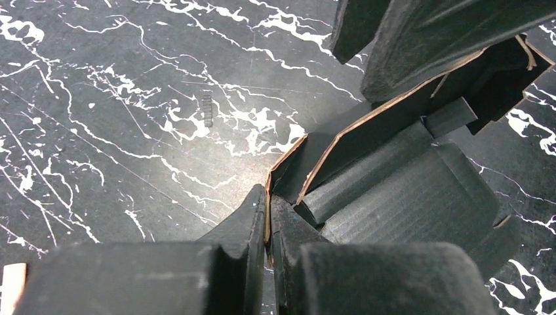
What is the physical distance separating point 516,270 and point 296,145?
21.9 centimetres

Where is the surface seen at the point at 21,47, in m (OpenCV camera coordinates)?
(-0.240, -0.107, 0.267)

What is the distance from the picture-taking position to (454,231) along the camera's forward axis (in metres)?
0.20

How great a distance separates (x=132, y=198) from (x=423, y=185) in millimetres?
227

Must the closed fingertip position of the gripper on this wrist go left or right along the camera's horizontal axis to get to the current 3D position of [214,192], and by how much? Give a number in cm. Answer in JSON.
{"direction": "left", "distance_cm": 4.6}

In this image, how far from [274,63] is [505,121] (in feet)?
0.70

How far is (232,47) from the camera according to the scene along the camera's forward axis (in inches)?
10.52

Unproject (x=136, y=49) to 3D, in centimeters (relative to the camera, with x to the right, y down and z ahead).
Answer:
(-13.0, -10.5, 26.7)

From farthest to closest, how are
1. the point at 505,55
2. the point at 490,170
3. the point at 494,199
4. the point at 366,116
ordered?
the point at 490,170 > the point at 494,199 > the point at 505,55 > the point at 366,116

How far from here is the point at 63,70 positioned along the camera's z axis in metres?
0.26

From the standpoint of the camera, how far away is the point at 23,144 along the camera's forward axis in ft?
0.80

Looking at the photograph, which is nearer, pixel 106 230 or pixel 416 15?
pixel 416 15

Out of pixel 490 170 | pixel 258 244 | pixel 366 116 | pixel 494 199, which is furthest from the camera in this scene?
pixel 490 170

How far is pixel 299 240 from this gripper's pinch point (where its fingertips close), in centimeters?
7.0

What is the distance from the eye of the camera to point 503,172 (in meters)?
0.24

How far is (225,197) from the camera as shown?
232 millimetres

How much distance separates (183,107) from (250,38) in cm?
9.2

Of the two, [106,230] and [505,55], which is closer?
[505,55]

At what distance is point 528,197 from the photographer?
233mm

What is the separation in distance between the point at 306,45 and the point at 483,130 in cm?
17.6

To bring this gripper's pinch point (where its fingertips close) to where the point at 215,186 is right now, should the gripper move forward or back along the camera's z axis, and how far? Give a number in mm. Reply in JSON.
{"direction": "forward", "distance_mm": 85}

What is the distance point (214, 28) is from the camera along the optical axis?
0.27 metres

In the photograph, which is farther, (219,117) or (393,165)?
(219,117)

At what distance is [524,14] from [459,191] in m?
0.14

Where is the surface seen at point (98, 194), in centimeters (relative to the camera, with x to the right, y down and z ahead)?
(-14.4, 2.8, 23.2)

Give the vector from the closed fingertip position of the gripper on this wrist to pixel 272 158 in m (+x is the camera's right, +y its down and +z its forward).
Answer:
(0.002, -0.019, 0.091)

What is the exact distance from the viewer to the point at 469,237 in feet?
0.65
